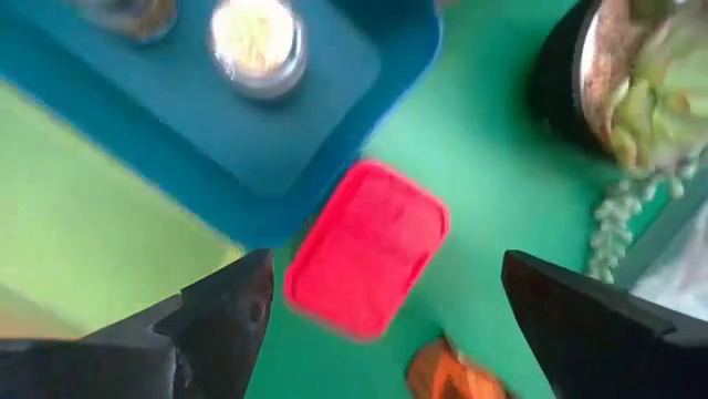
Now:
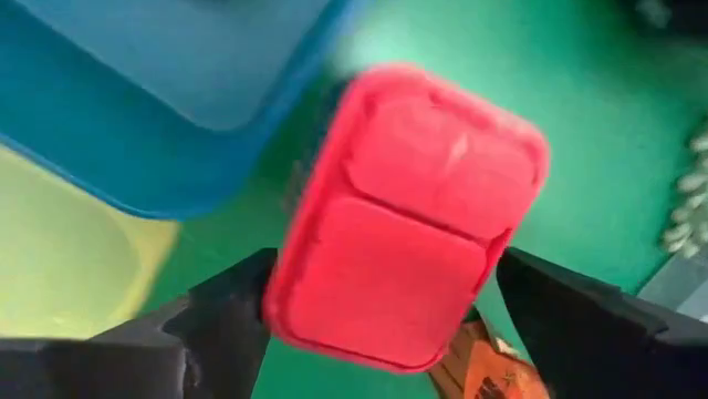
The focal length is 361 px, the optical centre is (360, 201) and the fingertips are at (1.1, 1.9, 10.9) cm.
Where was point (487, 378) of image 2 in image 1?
[448, 381]
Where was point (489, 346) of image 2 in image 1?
[450, 357]
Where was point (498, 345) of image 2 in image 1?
[457, 355]
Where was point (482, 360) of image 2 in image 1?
[445, 368]
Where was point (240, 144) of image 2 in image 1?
[290, 202]
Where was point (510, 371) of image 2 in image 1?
[464, 375]
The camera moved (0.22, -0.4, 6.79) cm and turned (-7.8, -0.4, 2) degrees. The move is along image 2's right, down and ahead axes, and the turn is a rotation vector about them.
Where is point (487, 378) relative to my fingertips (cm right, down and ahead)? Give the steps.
In image 1: (448, 381)
Lens distortion: small
Without the rotation = (448, 381) rotated by (7.8, 0.4, -2) degrees = (451, 320)
Disparity in y = 320 - 378 = -58 px
Pixels from centre = 320 - 201 = 119 px
Depth = (focal length * move down - pixels from centre * move ahead) / disparity = (361 * (-0.4) - 119 * 6.79) / (-58) = (-144.4 - 808.01) / (-58) = -952.41 / (-58) = 16.4 cm
Right of the camera = (x - centre x) * depth / focal length = (487 - 360) * 16.4 / 361 = 5.8 cm
Down from the camera = (y - centre y) * depth / focal length = (378 - 201) * 16.4 / 361 = 8.0 cm
Offset = (right, down, depth) - fingertips = (5.8, 8.0, 16.4) - (1.1, 1.9, 10.9) = (4.7, 6.1, 5.5) cm
Between the fingers? no
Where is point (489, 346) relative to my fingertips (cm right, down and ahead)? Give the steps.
In image 1: (450, 357)
Lens distortion: small
Without the rotation = (450, 357) rotated by (7.8, 0.4, -2) degrees = (453, 299)
Disparity in y = 299 - 346 = -47 px
Pixels from centre = 299 - 201 = 98 px
Depth = (focal length * move down - pixels from centre * move ahead) / disparity = (361 * (-0.4) - 98 * 6.79) / (-47) = (-144.4 - 665.42) / (-47) = -809.82 / (-47) = 17.2 cm
Right of the camera = (x - centre x) * depth / focal length = (489 - 360) * 17.2 / 361 = 6.1 cm
Down from the camera = (y - centre y) * depth / focal length = (346 - 201) * 17.2 / 361 = 6.9 cm
Offset = (right, down, depth) - fingertips = (6.1, 6.9, 17.2) - (1.1, 1.9, 10.9) = (5.0, 5.0, 6.3) cm
Between the fingers? no
